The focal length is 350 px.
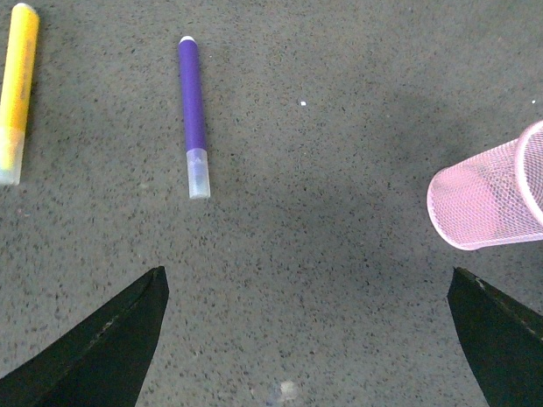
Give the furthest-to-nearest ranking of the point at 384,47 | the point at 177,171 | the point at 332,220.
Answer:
the point at 384,47
the point at 332,220
the point at 177,171

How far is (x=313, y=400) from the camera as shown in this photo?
0.24 meters

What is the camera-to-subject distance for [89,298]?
8.82 inches

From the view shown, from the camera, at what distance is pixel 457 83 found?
36.0cm

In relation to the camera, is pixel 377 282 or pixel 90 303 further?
pixel 377 282

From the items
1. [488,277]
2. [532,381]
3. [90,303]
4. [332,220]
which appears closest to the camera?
[532,381]

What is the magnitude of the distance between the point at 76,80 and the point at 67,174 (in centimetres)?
7.4

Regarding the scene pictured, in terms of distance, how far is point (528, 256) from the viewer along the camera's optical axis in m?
0.33

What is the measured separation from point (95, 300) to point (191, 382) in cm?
8.3

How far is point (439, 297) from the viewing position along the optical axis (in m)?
0.29

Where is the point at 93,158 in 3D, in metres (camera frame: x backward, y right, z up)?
(-0.247, -0.126, 0.032)

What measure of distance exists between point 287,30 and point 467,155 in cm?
20.9

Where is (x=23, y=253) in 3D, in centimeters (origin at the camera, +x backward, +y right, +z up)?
(-22.1, -15.8, -3.2)

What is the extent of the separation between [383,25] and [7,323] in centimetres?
39.9

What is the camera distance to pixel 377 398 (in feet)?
0.84

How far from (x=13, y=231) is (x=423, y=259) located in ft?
1.00

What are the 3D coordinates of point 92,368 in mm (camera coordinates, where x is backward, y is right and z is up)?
(-65, -34, -31)

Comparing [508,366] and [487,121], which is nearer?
[508,366]

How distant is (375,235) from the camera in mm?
289

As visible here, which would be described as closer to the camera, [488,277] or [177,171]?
[177,171]

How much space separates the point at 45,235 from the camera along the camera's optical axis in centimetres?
22.7

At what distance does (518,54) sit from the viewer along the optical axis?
0.40 m

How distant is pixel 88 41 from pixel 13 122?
0.09m
